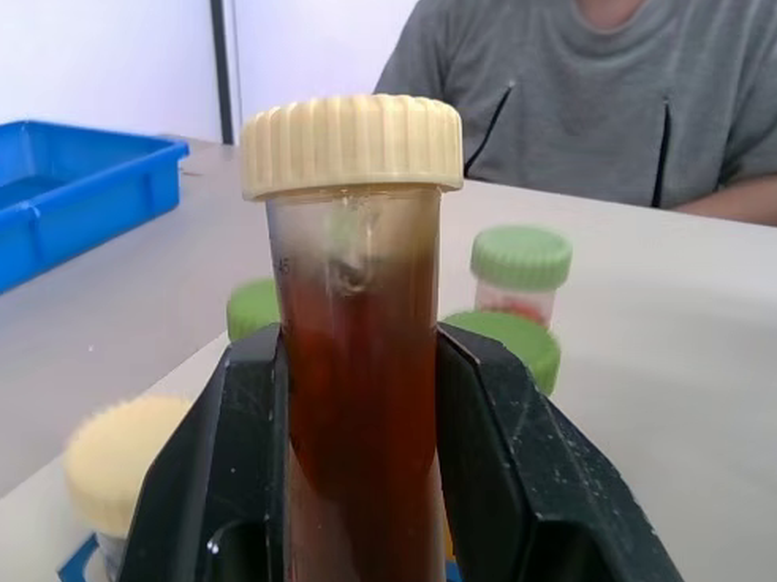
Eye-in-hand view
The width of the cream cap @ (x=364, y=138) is 1.1 centimetres.
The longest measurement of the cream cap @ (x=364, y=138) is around 3.0 centimetres.
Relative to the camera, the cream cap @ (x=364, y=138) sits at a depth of 7.7 centimetres.
